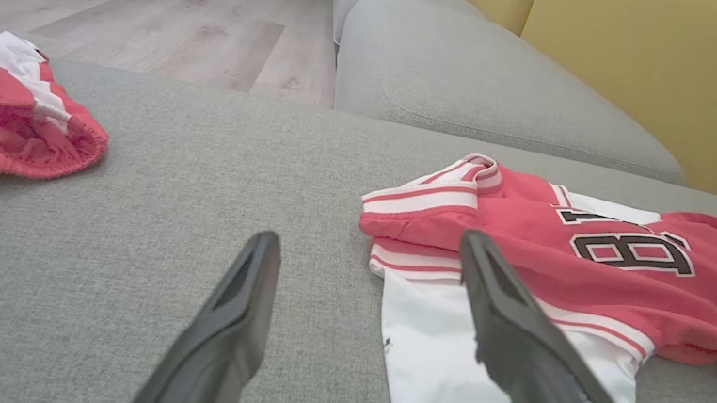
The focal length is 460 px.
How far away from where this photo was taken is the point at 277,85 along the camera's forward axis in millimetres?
1584

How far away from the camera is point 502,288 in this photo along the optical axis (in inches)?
3.40

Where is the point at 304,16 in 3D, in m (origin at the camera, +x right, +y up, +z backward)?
(-0.301, 1.043, -2.607)

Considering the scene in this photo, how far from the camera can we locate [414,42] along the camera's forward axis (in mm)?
916

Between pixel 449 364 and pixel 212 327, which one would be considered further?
pixel 449 364

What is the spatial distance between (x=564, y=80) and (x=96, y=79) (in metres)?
0.874

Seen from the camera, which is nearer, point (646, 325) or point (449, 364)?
point (449, 364)

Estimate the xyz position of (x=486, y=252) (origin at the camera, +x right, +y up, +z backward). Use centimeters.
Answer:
(2.7, -1.1, -9.5)

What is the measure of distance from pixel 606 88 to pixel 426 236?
103.5 cm

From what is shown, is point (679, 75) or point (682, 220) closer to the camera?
point (682, 220)

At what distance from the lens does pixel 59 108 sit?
269 mm

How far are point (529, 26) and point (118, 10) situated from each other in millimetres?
1608

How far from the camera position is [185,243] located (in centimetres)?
24.7

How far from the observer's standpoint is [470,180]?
0.993ft

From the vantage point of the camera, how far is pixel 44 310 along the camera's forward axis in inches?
7.77

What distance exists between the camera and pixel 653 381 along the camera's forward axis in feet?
0.781

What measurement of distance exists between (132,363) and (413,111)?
0.543 metres

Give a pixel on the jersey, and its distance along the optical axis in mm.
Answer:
[707,290], 263 mm
